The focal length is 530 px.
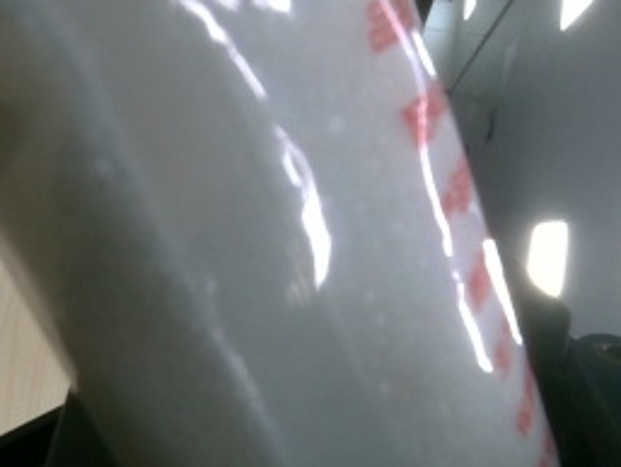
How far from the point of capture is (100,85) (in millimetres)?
45

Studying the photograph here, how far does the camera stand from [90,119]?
45 millimetres

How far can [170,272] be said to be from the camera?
0.163 feet

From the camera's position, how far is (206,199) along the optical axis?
0.162 feet
